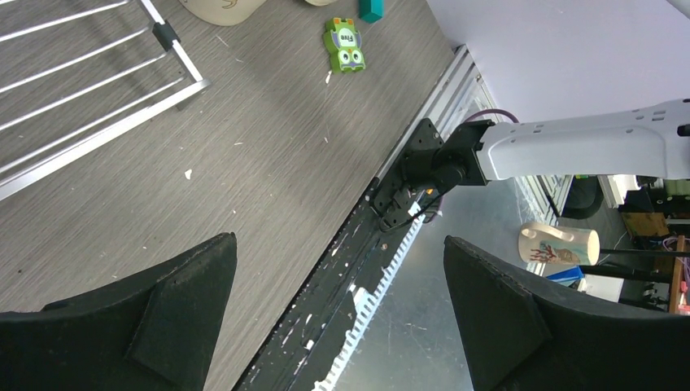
[request] How far ahead of the fingertips is the owl block at (341, 36), measured along the gripper's pointing direction?
A. 15.3 in
B. 42.1 in
C. 30.1 in
D. 21.5 in
[reply] A
